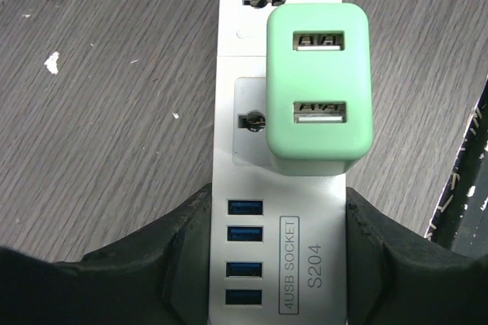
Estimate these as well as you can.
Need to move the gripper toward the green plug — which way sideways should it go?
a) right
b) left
a)

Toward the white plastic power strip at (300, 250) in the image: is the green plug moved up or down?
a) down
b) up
a)

